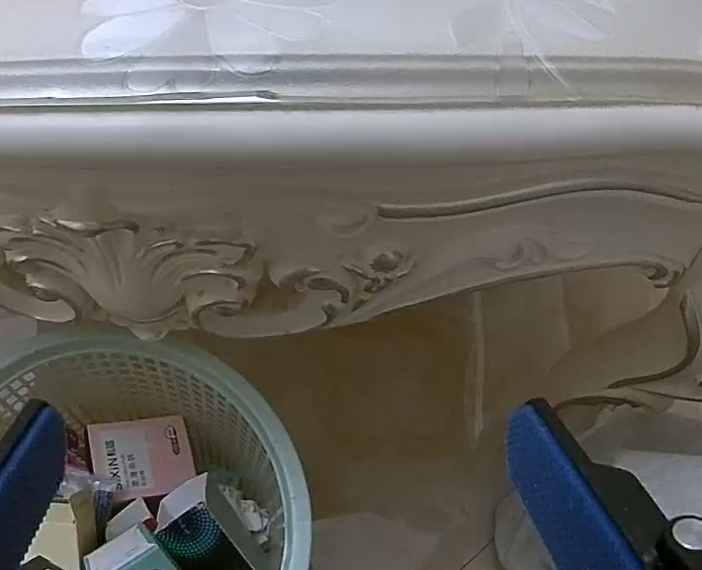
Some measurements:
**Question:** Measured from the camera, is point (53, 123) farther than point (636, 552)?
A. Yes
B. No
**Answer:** A. Yes

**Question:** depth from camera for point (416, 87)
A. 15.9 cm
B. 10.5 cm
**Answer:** A. 15.9 cm

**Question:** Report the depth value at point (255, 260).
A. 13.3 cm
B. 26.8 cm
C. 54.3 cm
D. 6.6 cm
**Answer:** B. 26.8 cm

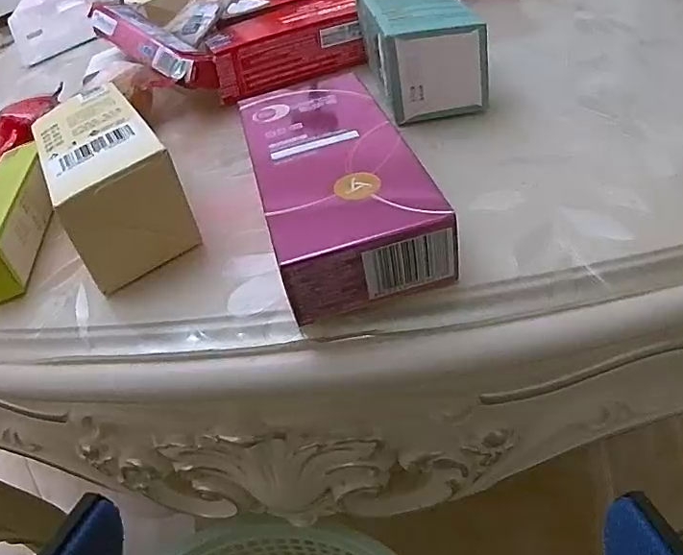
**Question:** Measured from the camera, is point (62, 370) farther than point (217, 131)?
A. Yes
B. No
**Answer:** B. No

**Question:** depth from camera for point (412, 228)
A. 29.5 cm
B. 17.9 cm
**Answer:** B. 17.9 cm

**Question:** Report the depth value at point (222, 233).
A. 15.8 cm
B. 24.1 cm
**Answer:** B. 24.1 cm

